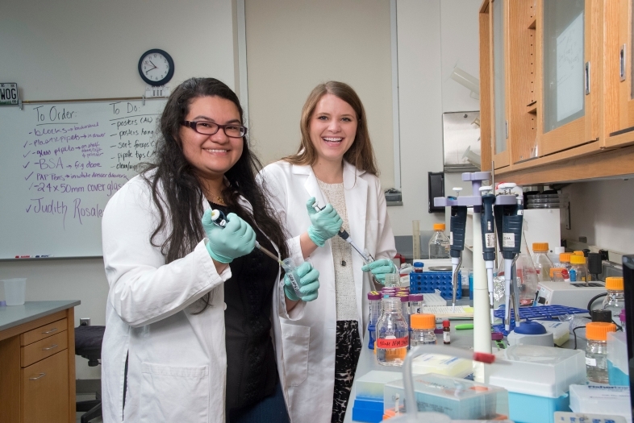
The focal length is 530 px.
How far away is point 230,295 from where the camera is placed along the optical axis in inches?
52.9

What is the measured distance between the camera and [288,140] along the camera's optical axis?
3723mm

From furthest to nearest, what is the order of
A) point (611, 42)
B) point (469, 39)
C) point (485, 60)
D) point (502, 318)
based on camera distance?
point (469, 39)
point (485, 60)
point (502, 318)
point (611, 42)

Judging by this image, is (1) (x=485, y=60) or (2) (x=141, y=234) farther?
(1) (x=485, y=60)

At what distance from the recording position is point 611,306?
1.23 meters

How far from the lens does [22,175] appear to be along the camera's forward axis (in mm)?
3484

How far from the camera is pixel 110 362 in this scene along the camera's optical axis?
125 centimetres

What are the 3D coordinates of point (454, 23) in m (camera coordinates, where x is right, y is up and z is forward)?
(0.88, 1.20, 3.38)

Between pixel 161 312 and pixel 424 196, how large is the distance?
8.77ft

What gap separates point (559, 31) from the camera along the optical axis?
4.51 ft

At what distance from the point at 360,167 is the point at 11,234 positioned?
2.64 m

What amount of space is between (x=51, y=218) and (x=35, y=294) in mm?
543

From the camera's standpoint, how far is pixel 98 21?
355 cm

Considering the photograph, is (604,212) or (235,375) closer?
(235,375)

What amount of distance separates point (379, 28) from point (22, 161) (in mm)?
2569

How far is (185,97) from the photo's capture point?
1.39m

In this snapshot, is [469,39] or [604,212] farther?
[469,39]

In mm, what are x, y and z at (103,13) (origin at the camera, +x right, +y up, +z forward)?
(-1437, 1337, 3547)

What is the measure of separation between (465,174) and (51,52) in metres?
3.40

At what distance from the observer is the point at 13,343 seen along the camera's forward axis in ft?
7.52

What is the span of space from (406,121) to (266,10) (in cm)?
126

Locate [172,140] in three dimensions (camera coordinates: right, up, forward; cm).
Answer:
(-38, 19, 139)

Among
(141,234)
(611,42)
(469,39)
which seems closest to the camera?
(611,42)
